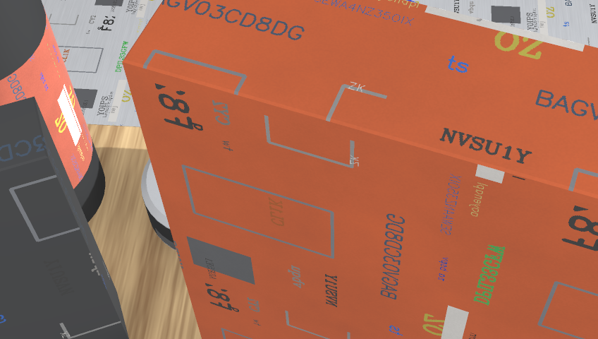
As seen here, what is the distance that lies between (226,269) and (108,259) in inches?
8.08

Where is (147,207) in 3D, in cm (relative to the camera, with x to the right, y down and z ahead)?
(-9.5, 2.4, 57.5)

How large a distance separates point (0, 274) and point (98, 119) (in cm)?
113.5

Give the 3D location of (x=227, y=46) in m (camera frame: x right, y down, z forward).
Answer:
(-0.024, -0.041, 0.310)

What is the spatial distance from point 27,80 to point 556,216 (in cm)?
31.1

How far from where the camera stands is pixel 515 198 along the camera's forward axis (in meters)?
0.286

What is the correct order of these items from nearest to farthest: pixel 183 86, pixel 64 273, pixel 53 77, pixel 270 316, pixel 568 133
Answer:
pixel 568 133 → pixel 183 86 → pixel 270 316 → pixel 64 273 → pixel 53 77

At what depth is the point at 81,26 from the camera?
1.694 meters

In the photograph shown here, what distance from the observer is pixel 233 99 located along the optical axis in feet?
0.989

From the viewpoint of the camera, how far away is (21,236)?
43.7 centimetres

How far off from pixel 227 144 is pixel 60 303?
0.215 meters

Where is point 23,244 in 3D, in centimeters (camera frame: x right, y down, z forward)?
(-13.3, 3.6, 44.3)

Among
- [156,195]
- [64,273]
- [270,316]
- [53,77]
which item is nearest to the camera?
[270,316]

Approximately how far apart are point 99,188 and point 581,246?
0.388 m

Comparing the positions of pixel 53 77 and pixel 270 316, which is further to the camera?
pixel 53 77

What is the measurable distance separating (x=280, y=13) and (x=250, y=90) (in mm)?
36

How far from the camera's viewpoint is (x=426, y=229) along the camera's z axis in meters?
0.319

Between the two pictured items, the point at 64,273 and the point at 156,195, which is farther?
the point at 156,195

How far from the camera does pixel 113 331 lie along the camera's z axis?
21.19 inches

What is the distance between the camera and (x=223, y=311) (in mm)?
447

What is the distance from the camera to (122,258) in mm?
591

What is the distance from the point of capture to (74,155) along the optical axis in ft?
1.840

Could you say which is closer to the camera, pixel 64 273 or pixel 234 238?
pixel 234 238
